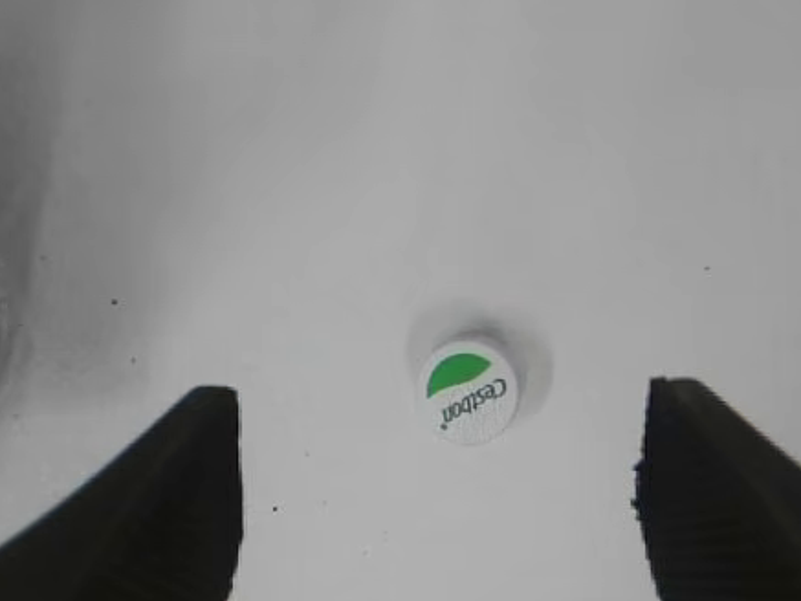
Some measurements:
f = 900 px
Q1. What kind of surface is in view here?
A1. It is a plain, pale, flat surface with a few small dark specks on it.

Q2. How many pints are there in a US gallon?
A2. There are eight pints in a US gallon.

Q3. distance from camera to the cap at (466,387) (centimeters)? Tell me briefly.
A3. Maybe 27.6 cm.

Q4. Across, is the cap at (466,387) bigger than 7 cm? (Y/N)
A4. N

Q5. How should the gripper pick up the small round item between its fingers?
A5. Center the fingers on either side of it and close gently around its rim, keeping the tips just above the surface.

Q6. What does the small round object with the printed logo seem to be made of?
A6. Hard plastic

